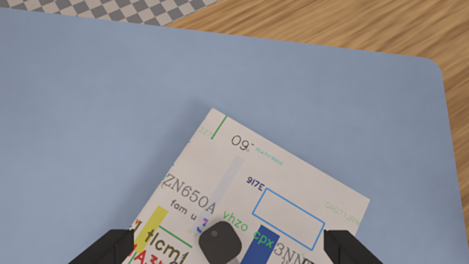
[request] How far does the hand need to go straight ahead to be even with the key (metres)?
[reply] 0.063
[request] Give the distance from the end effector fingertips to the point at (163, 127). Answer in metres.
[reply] 0.132
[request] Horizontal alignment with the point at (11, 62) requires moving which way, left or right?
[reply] left
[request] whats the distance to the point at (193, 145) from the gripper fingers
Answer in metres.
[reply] 0.099
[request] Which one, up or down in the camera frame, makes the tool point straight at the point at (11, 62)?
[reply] up
